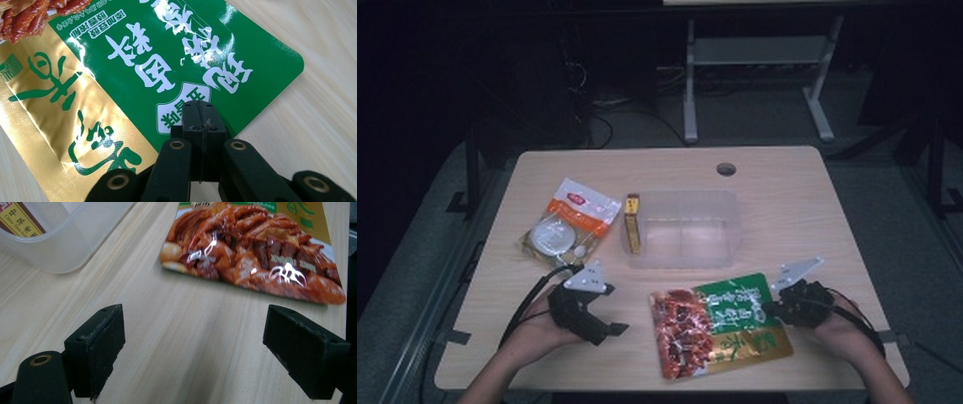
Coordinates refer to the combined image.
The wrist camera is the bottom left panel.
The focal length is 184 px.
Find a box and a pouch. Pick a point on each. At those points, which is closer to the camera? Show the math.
Box: at (19, 218), depth ≈ 13.1 cm
Pouch: at (252, 247), depth ≈ 16.4 cm
Comparison: 13.1 < 16.4
Closer to the camera: box
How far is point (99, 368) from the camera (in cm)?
6.9
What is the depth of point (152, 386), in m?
0.128
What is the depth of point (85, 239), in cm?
14.3
